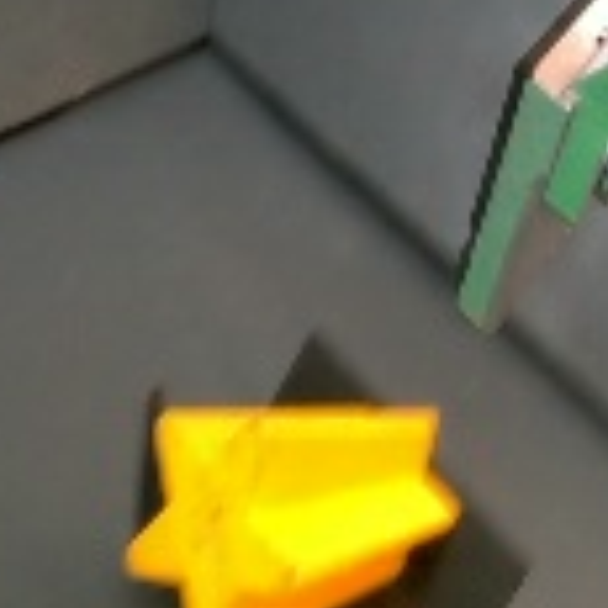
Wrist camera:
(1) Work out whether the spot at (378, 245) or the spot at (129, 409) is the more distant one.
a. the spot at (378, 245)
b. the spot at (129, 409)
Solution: a. the spot at (378, 245)
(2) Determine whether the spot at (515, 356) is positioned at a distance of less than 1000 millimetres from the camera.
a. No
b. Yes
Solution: b. Yes
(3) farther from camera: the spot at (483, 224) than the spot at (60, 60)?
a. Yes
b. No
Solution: b. No
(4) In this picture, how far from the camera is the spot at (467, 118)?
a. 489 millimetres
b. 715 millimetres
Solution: a. 489 millimetres
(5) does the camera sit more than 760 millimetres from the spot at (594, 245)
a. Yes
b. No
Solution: b. No
